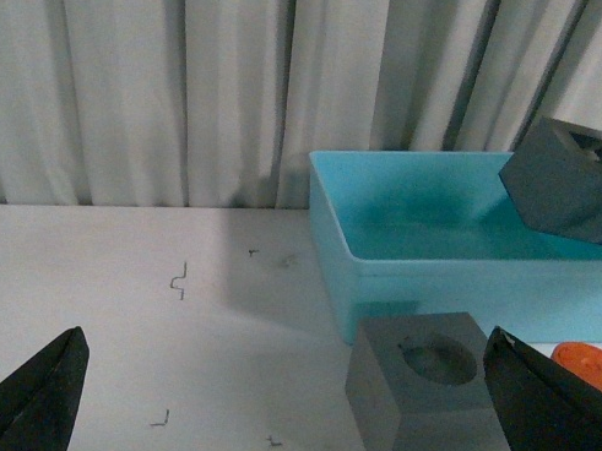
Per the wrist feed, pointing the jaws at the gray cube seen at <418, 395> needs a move down.
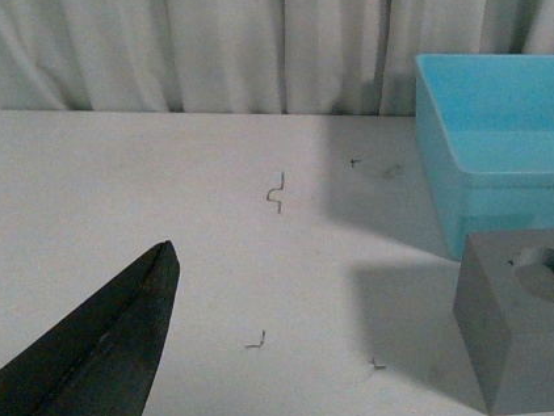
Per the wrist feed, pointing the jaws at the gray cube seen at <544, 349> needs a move down.
